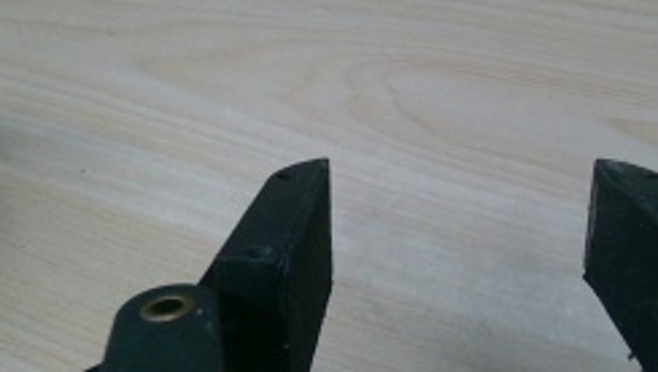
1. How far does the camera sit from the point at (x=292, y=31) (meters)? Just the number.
0.211
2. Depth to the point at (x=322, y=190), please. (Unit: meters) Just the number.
0.094
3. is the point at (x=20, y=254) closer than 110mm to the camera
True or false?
false
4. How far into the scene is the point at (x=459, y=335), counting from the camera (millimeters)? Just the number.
136
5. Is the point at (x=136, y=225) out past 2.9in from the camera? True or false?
true
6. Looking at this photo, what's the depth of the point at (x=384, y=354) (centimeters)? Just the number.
13.8
